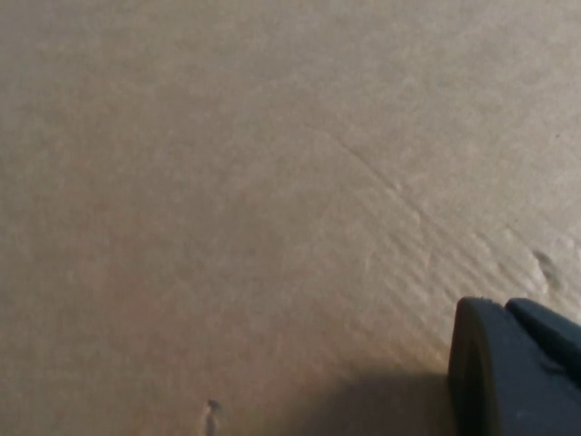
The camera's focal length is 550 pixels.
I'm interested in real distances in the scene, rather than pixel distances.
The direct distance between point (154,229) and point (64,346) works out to 34 mm.
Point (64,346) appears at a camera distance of 118 mm.
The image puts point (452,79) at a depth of 179 mm.
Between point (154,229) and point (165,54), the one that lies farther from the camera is point (165,54).
